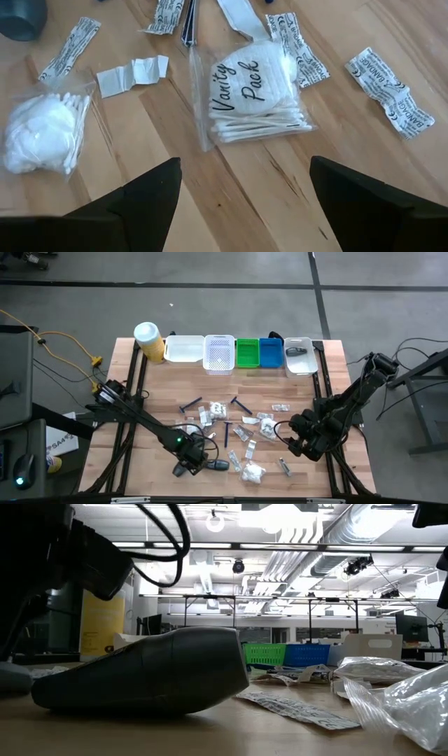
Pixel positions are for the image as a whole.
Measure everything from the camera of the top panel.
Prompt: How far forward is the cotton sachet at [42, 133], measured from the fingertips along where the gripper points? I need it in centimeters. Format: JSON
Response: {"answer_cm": 9}

